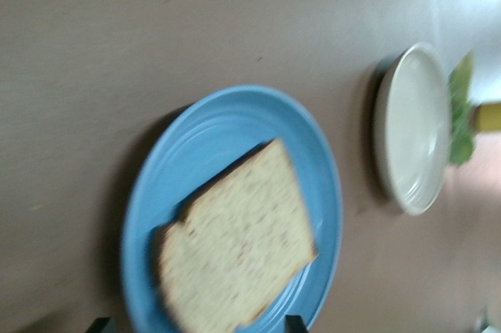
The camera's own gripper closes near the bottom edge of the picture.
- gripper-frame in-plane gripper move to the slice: 0.022 m to the right / 0.027 m up
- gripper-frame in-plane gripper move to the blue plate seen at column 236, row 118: 0.020 m to the right / 0.110 m up
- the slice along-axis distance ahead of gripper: 0.073 m
